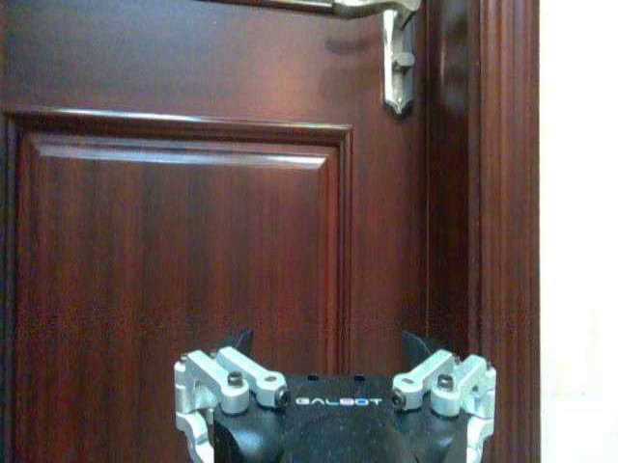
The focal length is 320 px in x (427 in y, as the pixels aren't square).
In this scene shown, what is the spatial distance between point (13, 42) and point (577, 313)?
0.730 meters

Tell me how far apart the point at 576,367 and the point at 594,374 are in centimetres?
2.4

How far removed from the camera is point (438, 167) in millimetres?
427

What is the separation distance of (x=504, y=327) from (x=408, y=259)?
13.6 cm

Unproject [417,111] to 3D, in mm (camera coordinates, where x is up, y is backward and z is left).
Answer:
(133, -453, -147)

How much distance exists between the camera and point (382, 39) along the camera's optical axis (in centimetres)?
45.0

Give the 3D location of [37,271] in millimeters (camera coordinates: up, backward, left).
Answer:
(-34, -378, 341)

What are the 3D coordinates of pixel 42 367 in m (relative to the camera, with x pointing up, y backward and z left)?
(-0.123, -0.377, 0.334)

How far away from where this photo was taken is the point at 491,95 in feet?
1.192

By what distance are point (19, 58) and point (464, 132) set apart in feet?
1.796

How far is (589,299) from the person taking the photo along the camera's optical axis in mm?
383

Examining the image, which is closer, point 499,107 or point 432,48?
point 499,107

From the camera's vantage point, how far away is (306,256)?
1.409 feet

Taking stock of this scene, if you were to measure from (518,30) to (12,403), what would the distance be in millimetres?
681

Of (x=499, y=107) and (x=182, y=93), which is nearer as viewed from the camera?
(x=499, y=107)

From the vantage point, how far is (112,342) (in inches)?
15.30

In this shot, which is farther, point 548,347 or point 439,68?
point 439,68

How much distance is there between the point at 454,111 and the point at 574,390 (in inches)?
11.55

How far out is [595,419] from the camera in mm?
381

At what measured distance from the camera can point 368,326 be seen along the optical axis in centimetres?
44.0

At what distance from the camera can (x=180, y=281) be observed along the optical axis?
1.320 feet
